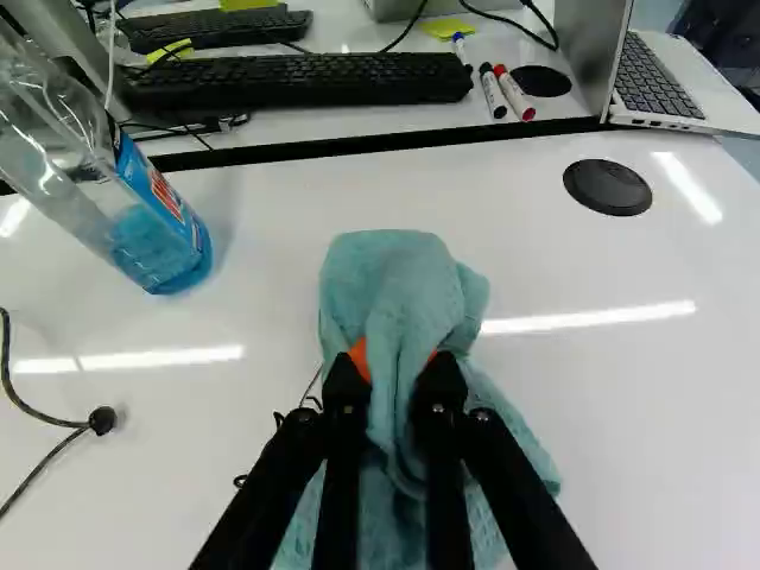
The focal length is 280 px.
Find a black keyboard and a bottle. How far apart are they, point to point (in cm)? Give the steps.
Black keyboard: at (222, 83), depth ~ 35.0 cm
Bottle: at (170, 254), depth ~ 21.9 cm
Difference in the image plane ~ 23.7 cm
Depth difference = 35.0 - 21.9 = 13.1 cm
Distance = sqrt(difference in the image plane**2 + depth difference**2) = sqrt(23.7**2 + 13.1**2) = 27.1 cm
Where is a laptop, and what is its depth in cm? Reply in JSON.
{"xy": [663, 86], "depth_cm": 37.6}
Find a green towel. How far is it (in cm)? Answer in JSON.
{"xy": [394, 290], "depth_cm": 13.7}
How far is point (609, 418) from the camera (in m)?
0.193
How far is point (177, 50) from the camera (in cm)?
43.0
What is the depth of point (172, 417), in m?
0.197
